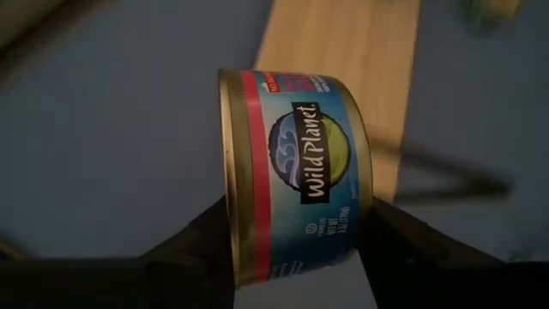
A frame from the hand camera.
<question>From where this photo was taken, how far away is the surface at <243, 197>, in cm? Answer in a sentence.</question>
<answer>The distance from the camera to the surface at <243, 197> is 7.6 cm.</answer>
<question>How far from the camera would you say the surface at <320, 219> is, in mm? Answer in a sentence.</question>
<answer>Relative to the camera, the surface at <320, 219> sits at a depth of 81 mm.</answer>
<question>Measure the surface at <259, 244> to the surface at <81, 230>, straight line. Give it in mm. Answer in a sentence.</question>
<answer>The segment joining the surface at <259, 244> and the surface at <81, 230> has a length of 297 mm.</answer>
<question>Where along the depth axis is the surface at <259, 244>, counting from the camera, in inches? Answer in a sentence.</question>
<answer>The distance from the camera to the surface at <259, 244> is 3.1 in.</answer>
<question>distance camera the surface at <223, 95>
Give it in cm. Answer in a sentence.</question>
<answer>From where the picture was taken, the surface at <223, 95> is about 8.3 cm away.</answer>
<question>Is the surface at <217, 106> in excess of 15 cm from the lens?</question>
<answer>yes</answer>
